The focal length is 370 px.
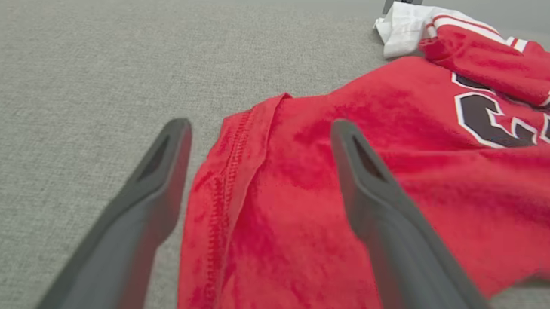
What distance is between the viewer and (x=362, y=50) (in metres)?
0.310

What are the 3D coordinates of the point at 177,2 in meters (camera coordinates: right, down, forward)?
(-0.099, -0.155, 0.360)

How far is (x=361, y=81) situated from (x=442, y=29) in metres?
0.075

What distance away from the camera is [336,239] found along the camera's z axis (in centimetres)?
16.0

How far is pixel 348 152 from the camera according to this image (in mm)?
91

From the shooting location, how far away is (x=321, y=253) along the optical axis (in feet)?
0.513

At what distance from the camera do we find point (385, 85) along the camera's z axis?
20.8 cm

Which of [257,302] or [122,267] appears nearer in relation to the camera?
[122,267]

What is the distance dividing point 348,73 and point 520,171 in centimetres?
13.1

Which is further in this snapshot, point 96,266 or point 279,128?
point 279,128

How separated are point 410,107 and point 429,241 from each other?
0.149 meters

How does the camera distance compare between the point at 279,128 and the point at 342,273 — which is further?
the point at 279,128

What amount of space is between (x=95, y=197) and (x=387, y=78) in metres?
0.167

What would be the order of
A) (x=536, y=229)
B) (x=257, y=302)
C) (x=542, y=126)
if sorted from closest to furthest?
(x=257, y=302), (x=536, y=229), (x=542, y=126)

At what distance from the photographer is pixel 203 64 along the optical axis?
10.60 inches

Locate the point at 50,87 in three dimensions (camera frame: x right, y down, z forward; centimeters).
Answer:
(-14.6, -4.3, 23.5)

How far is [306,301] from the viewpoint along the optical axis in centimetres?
14.8

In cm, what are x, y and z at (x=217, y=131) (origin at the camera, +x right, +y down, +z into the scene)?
(-3.3, -1.4, 21.5)

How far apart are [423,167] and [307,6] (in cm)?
56.8

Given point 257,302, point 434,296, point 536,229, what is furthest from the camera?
point 536,229

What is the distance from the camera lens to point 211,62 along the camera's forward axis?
0.272 meters

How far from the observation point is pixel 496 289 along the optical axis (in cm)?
16.2

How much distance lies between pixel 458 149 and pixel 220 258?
0.133m
